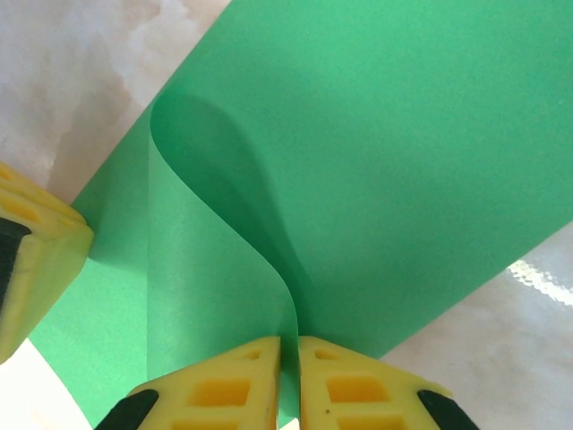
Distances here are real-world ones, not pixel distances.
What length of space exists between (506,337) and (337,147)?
0.202 feet

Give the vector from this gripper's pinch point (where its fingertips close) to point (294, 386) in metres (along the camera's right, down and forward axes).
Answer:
(0.001, 0.007, -0.004)

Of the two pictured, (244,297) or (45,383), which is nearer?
(244,297)

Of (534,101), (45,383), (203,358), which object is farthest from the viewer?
(45,383)

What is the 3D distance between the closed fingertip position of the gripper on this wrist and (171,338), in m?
0.033

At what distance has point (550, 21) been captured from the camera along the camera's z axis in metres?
0.073

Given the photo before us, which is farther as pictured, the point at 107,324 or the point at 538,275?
the point at 107,324

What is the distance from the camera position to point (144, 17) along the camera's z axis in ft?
0.315

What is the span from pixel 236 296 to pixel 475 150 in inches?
2.65

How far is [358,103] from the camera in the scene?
8.3 cm

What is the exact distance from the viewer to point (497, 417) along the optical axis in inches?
3.44

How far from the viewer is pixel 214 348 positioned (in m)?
0.095

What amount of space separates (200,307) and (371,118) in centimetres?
6.4

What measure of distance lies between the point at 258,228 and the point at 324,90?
38 millimetres

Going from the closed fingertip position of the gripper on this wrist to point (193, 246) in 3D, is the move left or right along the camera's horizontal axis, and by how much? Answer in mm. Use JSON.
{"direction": "left", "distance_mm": 25}

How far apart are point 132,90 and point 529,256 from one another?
0.112m

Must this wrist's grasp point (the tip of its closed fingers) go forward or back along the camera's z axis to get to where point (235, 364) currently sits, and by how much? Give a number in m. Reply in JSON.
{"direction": "back", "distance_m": 0.020}

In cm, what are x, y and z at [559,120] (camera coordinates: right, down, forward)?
(5.9, -2.1, 7.5)

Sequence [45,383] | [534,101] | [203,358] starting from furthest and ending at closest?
[45,383]
[203,358]
[534,101]

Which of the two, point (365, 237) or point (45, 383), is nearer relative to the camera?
point (365, 237)

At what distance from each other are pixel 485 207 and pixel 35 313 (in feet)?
0.363

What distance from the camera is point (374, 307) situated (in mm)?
91

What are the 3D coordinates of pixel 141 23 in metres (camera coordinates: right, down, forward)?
(-0.040, -0.054, 0.096)

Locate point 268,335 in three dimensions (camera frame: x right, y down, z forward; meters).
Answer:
(-0.005, 0.030, 0.092)

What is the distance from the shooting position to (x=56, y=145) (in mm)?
109

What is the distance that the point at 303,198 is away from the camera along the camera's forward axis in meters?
0.088

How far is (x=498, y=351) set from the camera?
0.085 m
